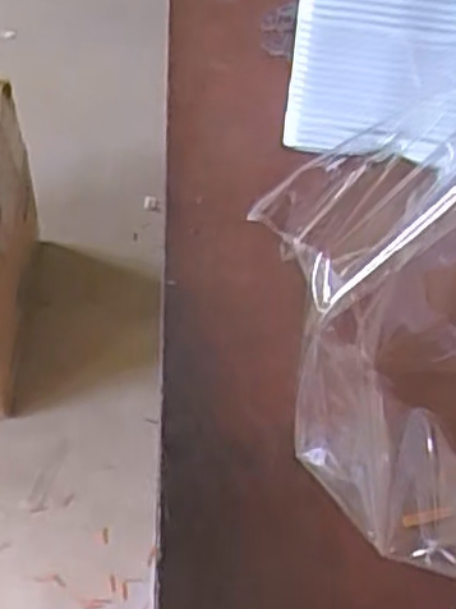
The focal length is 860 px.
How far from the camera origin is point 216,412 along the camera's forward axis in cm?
37.3

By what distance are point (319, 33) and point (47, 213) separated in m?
1.218

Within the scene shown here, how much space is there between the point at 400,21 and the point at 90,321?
40.48 inches

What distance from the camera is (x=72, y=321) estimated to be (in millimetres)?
1404

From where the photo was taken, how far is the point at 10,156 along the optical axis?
123.5 cm

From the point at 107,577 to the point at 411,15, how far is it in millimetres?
843

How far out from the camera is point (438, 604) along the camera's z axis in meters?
0.313

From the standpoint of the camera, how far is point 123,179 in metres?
1.607

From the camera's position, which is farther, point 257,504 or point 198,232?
point 198,232

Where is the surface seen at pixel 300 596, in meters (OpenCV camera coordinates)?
(0.027, 0.108, 0.322)

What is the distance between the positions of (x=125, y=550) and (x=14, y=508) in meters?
0.159

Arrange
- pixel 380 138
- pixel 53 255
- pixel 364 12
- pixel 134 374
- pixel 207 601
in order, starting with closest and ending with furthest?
1. pixel 207 601
2. pixel 364 12
3. pixel 380 138
4. pixel 134 374
5. pixel 53 255

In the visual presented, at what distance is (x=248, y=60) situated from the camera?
571 millimetres

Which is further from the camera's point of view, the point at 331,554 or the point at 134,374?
the point at 134,374

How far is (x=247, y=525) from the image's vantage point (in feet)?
1.111

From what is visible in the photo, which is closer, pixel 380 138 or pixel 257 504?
pixel 257 504

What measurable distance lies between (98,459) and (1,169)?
0.424 metres

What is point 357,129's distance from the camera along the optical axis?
480 millimetres

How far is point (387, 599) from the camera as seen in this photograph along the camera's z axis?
0.318 meters

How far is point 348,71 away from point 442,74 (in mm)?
51

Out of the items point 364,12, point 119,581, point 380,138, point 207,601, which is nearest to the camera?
point 207,601

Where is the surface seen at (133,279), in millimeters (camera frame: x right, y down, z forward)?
(-156, -42, 1444)

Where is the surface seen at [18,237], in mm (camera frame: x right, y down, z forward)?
(-297, -96, 1251)
